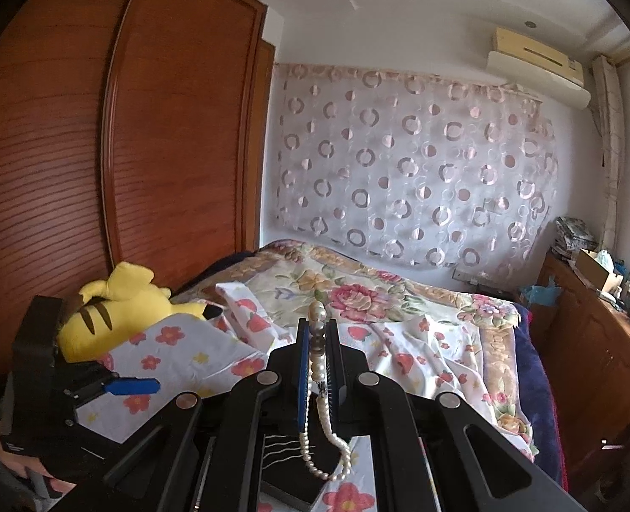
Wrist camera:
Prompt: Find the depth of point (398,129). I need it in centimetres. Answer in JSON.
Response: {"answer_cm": 169.6}

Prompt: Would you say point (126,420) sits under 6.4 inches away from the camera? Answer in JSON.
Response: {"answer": false}

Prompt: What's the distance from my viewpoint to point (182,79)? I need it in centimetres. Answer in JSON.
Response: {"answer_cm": 72.7}

